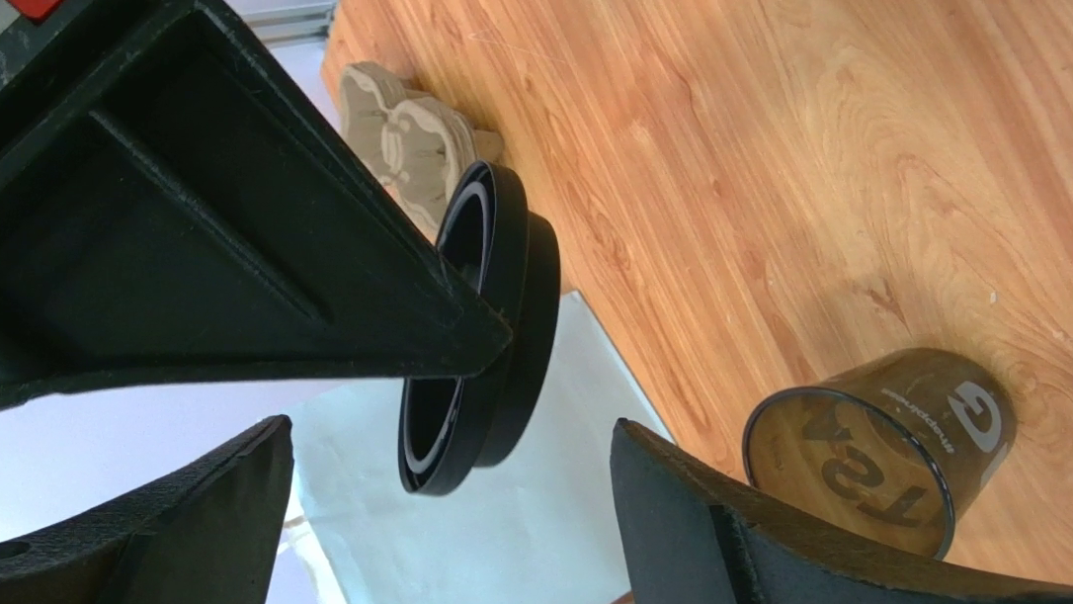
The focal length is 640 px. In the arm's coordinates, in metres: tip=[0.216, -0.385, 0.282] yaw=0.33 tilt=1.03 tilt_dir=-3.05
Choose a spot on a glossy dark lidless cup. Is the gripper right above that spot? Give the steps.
Glossy dark lidless cup: at (877, 444)
Going straight down, the gripper lands at: (451, 439)
Gap right in the image ≈ 0.007 m
Gap up in the image ≈ -0.131 m
Image right, in the arm's axes = (cos(yaw), sin(yaw)) = (cos(0.33), sin(0.33)) = (0.946, 0.324)
Image up, in the arm's axes = (-sin(yaw), cos(yaw)) = (-0.324, 0.946)
Move = gap right * image right + gap up * image up = 0.007 * (0.946, 0.324) + (-0.131) * (-0.324, 0.946) = (0.049, -0.122) m
Target = tip + move = (0.216, -0.385) + (0.049, -0.122) = (0.265, -0.507) m
Length of the move = sqrt(0.049^2 + (-0.122)^2) = 0.131 m
Lined up (within 0.02 m)? 0.131 >= 0.02, so no
